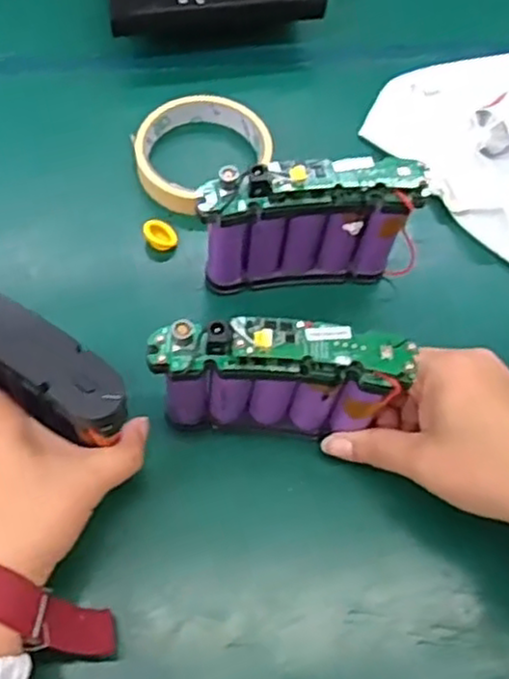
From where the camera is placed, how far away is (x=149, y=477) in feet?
1.259

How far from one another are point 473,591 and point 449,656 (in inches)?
1.27

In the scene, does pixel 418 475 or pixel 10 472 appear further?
pixel 418 475

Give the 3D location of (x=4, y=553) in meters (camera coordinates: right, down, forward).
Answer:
(-0.106, 0.090, 0.295)

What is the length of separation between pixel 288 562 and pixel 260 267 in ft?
0.543

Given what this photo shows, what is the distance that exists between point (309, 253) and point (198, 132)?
132 mm

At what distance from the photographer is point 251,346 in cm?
31.3

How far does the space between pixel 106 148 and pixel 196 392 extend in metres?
0.190

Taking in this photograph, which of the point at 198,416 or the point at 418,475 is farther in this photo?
the point at 198,416

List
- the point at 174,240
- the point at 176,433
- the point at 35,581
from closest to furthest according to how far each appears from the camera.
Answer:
the point at 35,581, the point at 176,433, the point at 174,240

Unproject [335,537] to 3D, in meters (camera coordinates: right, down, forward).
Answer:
(0.040, 0.100, 0.371)

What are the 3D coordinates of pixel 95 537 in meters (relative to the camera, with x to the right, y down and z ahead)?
(-0.083, 0.102, 0.365)

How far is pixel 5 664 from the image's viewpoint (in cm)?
27.7

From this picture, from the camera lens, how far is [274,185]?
1.174 feet

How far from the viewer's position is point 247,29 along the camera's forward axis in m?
0.520

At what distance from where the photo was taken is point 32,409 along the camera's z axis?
12.63 inches

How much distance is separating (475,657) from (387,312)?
0.658ft

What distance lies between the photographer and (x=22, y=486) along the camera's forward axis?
1.000 ft

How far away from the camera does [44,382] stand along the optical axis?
293 millimetres

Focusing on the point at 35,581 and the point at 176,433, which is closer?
the point at 35,581

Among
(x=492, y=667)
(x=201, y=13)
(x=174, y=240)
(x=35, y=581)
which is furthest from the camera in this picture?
(x=201, y=13)

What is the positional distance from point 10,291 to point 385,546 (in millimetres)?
263

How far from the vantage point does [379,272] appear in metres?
0.434
